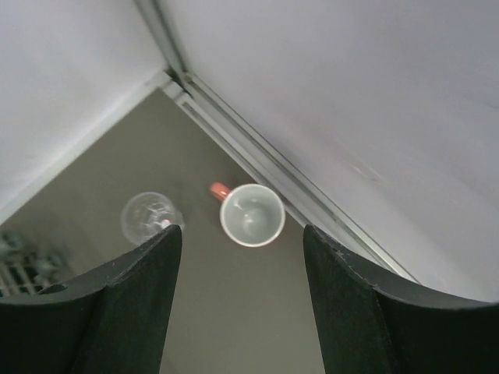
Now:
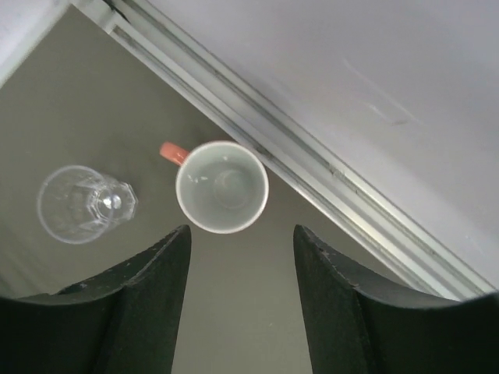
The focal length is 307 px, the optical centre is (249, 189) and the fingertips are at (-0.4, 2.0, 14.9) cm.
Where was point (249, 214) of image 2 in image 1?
[269, 235]
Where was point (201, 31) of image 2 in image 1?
[244, 110]
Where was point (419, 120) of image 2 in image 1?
[383, 178]
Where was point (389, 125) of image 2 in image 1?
[368, 181]
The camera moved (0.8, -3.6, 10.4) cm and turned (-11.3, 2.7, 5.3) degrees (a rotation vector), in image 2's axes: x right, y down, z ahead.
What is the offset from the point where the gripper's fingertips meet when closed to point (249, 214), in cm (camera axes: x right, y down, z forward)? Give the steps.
Same point in image 1: (269, 235)
Lens distortion: small
Without the rotation = (269, 235) rotated by (11.3, -2.7, -5.3) degrees = (256, 173)
Disparity in y = 173 - 214 = -41 px
Pixels from centre = 173 - 189 = -16 px
Depth = (focal length * move down - pixels from centre * move ahead) / disparity = (307 * (-3.6) - (-16) * 10.4) / (-41) = (-1105.2 - (-166.4)) / (-41) = -938.8 / (-41) = 22.9 cm
Right of the camera = (x - centre x) * depth / focal length = (249 - 249) * 22.9 / 307 = 0.0 cm
Down from the camera = (y - centre y) * depth / focal length = (214 - 189) * 22.9 / 307 = 1.9 cm
Offset = (right, down, depth) - fingertips = (0.0, 1.9, 22.9) - (-0.4, 2.0, 14.9) = (0.4, -0.1, 8.0) cm
Between the fingers? no
